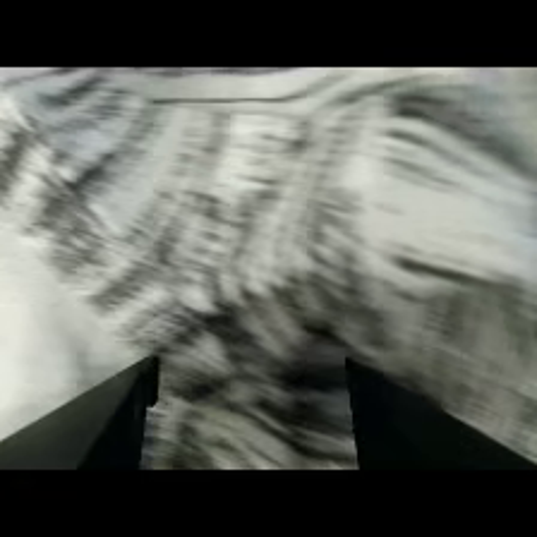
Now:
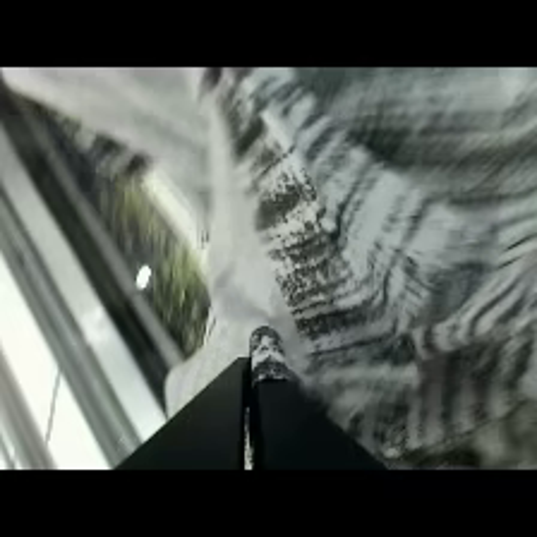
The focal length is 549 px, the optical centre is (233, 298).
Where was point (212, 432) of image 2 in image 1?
on the gripper
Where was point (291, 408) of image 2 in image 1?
on the gripper
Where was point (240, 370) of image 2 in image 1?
on the gripper
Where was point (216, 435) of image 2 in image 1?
on the gripper
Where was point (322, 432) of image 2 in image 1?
on the gripper
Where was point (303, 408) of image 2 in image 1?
on the gripper
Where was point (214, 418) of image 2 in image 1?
on the gripper
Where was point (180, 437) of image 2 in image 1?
on the gripper
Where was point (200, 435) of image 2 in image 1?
on the gripper
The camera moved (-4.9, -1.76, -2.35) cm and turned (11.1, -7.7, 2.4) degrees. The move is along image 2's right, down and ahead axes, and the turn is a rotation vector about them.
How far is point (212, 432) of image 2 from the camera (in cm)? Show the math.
In image 1: it moves with the camera, so can't triangulate
Estimated depth ≈ 11.5 cm
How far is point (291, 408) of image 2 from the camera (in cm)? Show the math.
In image 1: it moves with the camera, so can't triangulate
Estimated depth ≈ 12.7 cm
